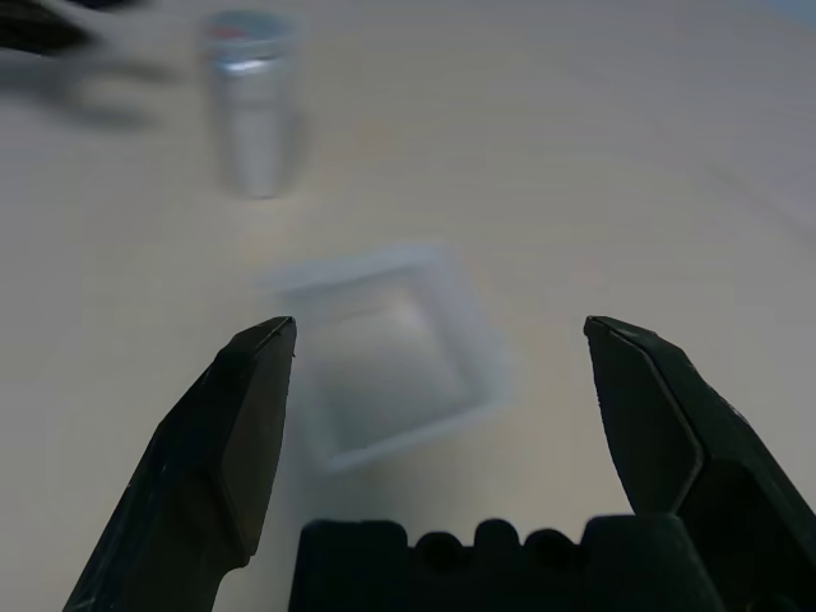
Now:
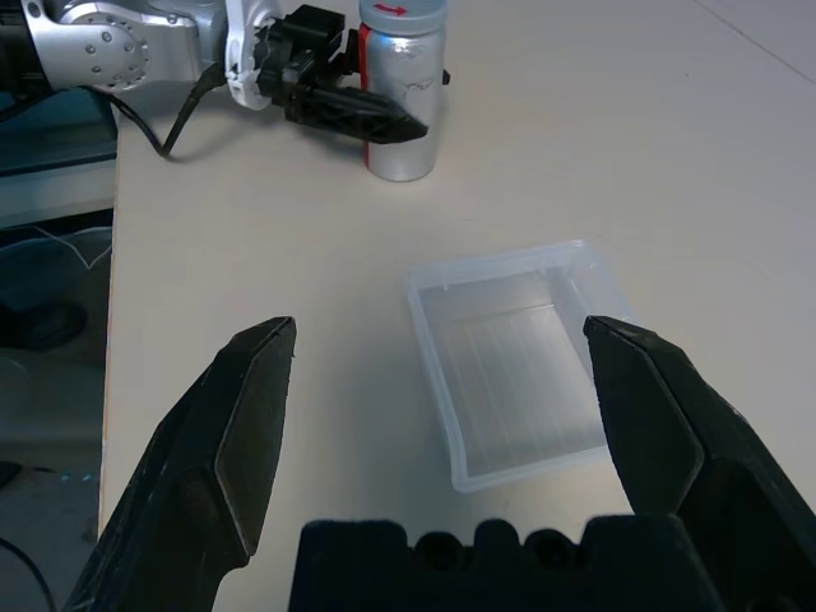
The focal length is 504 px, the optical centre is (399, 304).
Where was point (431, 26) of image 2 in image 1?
[273, 48]
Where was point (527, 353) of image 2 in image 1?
[389, 348]
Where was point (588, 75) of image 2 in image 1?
[437, 97]
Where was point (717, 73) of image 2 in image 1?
[547, 92]
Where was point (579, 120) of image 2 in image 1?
[430, 136]
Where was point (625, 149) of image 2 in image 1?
[472, 159]
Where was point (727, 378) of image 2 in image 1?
[568, 349]
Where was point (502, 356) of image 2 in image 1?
[366, 353]
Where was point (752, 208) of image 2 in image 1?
[581, 203]
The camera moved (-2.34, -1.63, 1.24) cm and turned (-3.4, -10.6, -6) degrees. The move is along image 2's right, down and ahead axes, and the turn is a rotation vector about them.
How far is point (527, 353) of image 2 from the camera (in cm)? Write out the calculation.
In image 1: (389, 348)
Lens distortion: small
Corrected for the turn = (389, 348) rotated by (3.4, 10.6, 6) degrees = (480, 322)
Disparity in x = 480 - 527 = -47 px
Pixels from centre = 480 - 399 = 81 px
Depth = (focal length * move right - pixels from centre * move ahead) / disparity = (504 * (-2.34) - 81 * 1.24) / (-47) = (-1179.36 - 100.44) / (-47) = -1279.8 / (-47) = 27.2 cm
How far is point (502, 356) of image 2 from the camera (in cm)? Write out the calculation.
In image 1: (366, 353)
Lens distortion: small
Corrected for the turn = (366, 353) rotated by (3.4, 10.6, 6) degrees = (456, 324)
Disparity in x = 456 - 502 = -46 px
Pixels from centre = 456 - 399 = 57 px
Depth = (focal length * move right - pixels from centre * move ahead) / disparity = (504 * (-2.34) - 57 * 1.24) / (-46) = (-1179.36 - 70.68) / (-46) = -1250.04 / (-46) = 27.2 cm
